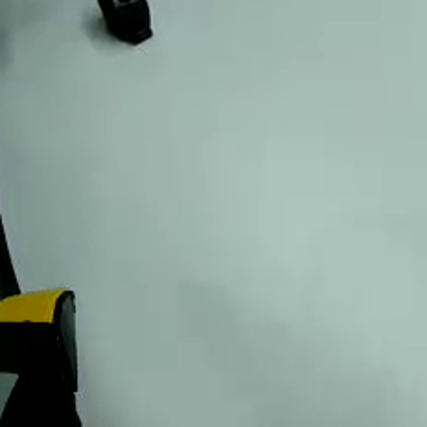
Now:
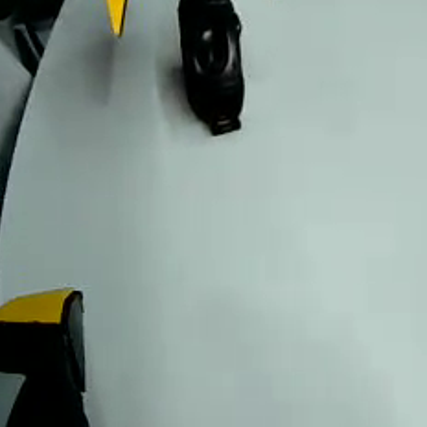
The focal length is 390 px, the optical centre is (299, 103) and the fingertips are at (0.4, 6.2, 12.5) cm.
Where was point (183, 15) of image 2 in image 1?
out of view
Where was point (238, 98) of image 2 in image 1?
[146, 14]
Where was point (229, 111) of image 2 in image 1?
[142, 25]
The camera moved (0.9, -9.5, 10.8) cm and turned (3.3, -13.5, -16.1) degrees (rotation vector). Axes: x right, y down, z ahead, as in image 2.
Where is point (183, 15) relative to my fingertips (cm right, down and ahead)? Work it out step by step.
Same point in image 1: out of view, so can't triangulate
Estimated depth ≈ 30.2 cm
Right of the camera ≈ -9.5 cm
Down from the camera ≈ -7.1 cm
Offset = (right, down, depth) − fingertips = (-9.5, -7.1, 30.2) − (0.4, 6.2, 12.5) = (-9.9, -13.3, 17.7) cm
Between the fingers? no
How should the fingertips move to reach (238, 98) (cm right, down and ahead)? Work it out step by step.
Same point in image 1: (146, 14)
Lens distortion: too large to triangulate
Estimated depth ≈ 29.1 cm
Right of the camera = (x − centre x) × depth ÷ focal length = (238 − 299) × 29.1 ÷ 390 = -4.6 cm
Down from the camera = (y − centre y) × depth ÷ focal length = (98 − 103) × 29.1 ÷ 390 = -0.4 cm
Offset = (right, down, depth) − fingertips = (-4.6, -0.4, 29.1) − (0.4, 6.2, 12.5) = (-5.0, -6.6, 16.6) cm
Between the fingers? no
